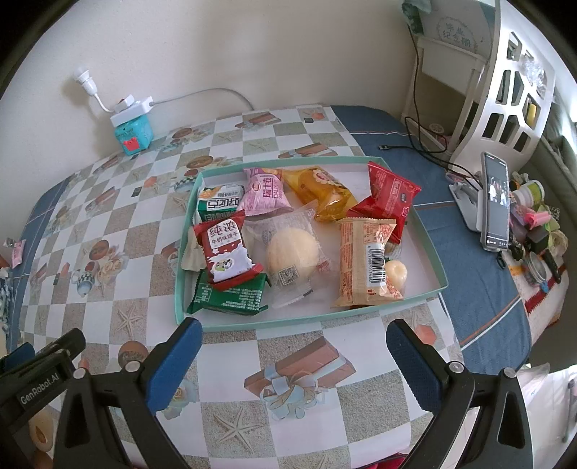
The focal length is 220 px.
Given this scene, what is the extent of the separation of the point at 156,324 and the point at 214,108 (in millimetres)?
506

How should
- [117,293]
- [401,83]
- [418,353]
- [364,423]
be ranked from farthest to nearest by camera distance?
[401,83] → [117,293] → [364,423] → [418,353]

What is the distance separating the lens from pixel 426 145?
41.1cm

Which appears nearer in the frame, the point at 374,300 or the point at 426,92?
the point at 374,300

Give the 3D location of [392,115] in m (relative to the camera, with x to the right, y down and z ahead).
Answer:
(0.307, -0.425, 0.534)

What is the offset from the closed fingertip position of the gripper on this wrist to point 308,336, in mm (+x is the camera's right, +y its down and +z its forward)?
(15, 44, 79)

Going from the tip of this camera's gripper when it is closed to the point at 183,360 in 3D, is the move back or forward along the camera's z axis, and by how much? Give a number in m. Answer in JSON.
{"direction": "back", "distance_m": 0.048}

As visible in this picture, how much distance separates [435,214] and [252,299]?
11.80 inches

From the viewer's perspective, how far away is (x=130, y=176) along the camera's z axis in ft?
1.168

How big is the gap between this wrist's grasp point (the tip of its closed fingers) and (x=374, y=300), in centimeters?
8.9

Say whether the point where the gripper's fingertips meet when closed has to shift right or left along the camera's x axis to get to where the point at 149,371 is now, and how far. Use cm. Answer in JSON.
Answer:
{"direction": "left", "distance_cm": 5.3}

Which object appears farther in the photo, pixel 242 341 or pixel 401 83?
pixel 401 83

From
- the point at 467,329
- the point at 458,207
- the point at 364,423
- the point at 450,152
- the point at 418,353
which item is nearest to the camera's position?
the point at 418,353

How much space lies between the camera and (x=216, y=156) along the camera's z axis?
0.366 metres

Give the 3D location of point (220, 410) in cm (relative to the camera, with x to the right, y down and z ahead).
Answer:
(-6.7, 14.7, 16.3)

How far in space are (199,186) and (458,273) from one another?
38.7cm

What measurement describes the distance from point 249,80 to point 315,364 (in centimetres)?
57.8

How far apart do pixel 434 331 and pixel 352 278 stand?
127 millimetres

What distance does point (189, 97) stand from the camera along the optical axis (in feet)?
1.308

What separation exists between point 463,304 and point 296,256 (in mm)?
225

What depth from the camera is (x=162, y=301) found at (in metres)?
0.224

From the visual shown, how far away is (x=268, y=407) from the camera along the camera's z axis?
167mm

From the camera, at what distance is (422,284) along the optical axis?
231 mm

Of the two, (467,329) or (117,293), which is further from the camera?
(117,293)

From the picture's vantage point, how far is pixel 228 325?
0.195 metres

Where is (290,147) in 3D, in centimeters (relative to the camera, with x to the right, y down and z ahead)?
(-0.3, -19.6, 37.2)

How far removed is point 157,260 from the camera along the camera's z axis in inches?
9.95
